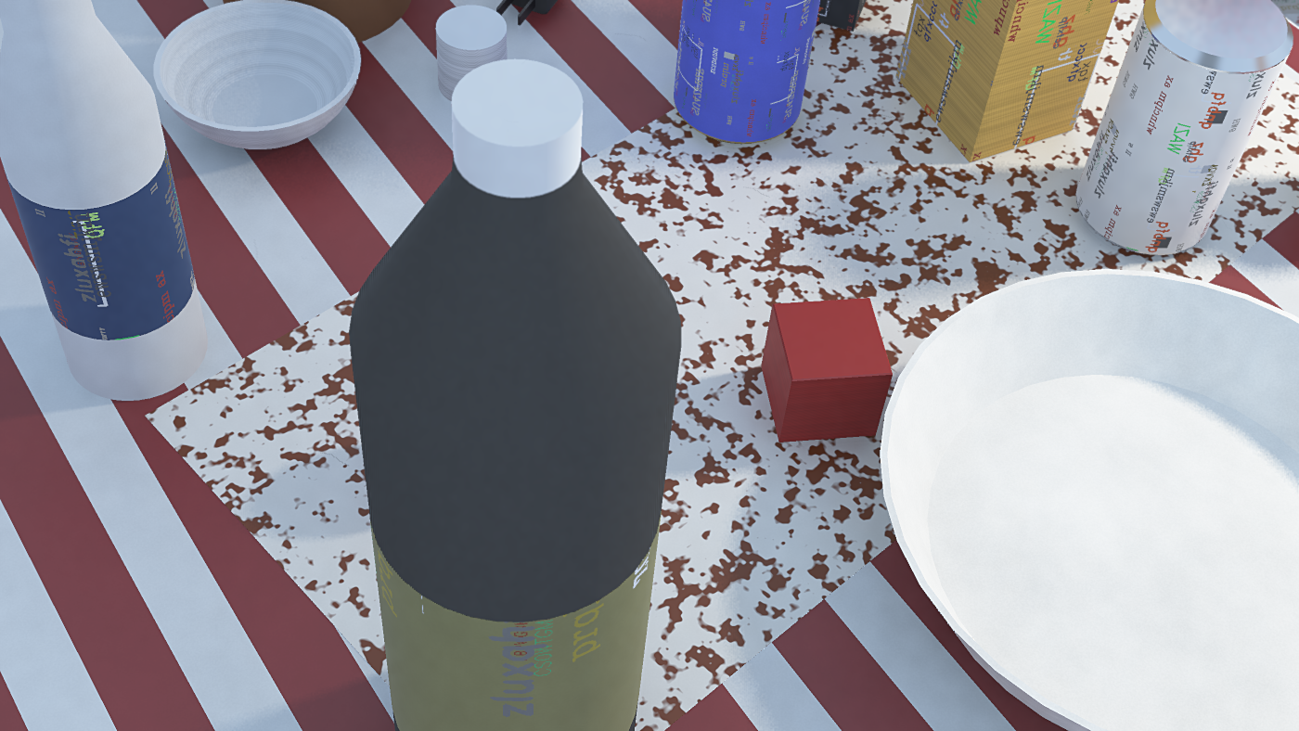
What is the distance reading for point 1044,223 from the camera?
80.7cm

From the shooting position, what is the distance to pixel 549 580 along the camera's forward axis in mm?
452

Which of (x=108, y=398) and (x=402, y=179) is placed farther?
(x=402, y=179)

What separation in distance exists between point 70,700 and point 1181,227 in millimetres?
533

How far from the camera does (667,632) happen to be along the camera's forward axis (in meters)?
0.65

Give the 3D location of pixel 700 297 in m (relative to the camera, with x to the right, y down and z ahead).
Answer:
(0.023, -0.032, 0.761)

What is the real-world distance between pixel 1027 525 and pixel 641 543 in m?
0.27

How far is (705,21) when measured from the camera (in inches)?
30.58

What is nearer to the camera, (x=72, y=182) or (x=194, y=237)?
(x=72, y=182)

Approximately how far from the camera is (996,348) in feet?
2.36

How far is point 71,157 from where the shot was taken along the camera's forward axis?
0.59 m

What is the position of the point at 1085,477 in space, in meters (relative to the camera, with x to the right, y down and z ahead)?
(0.187, 0.048, 0.703)

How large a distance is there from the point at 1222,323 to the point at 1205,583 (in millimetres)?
123

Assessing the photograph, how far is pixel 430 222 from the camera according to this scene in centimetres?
39.8

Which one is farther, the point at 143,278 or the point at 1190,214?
the point at 1190,214

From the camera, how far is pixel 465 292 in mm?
392

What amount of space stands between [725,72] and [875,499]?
22.9 cm
